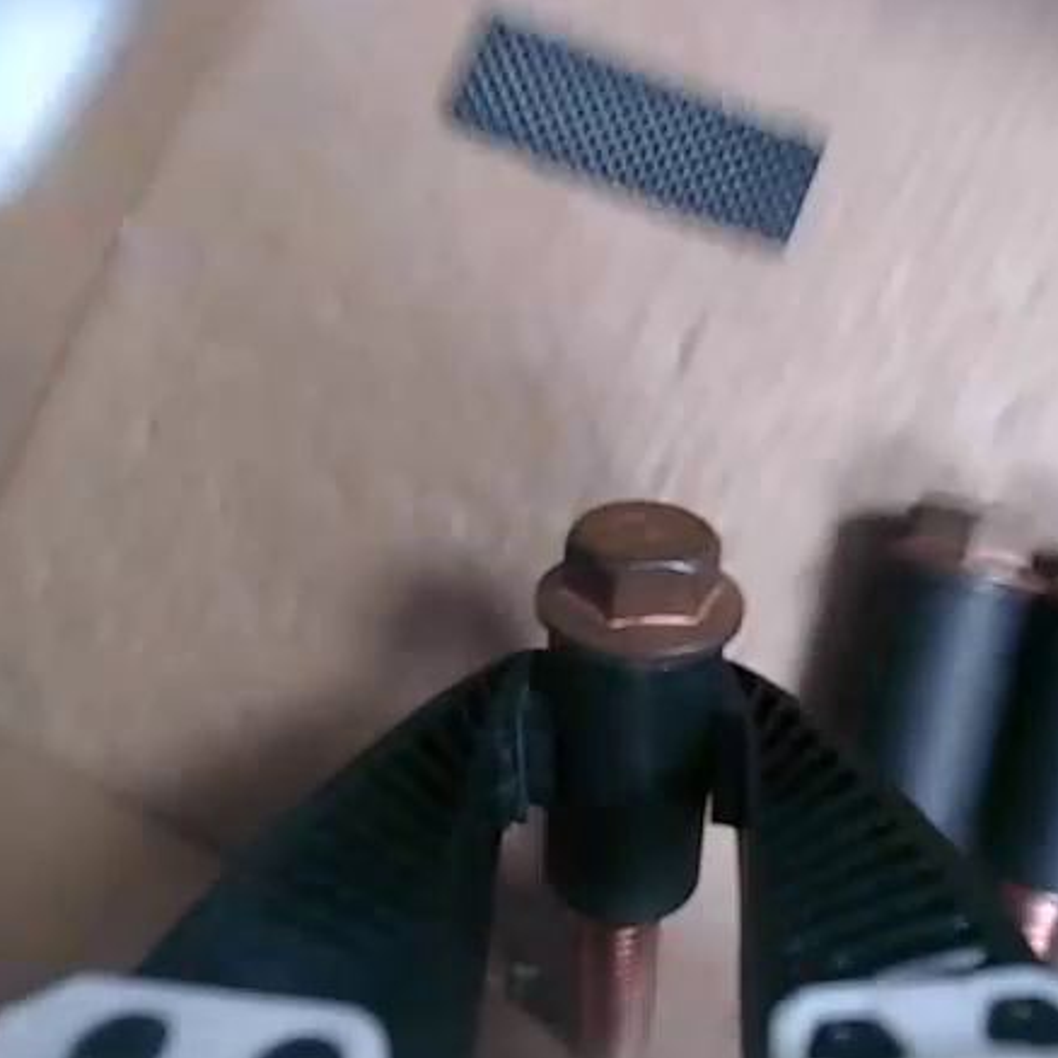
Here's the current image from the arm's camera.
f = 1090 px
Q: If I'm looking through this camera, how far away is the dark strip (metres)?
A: 0.146
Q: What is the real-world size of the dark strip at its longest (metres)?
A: 0.050
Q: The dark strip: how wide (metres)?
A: 0.017
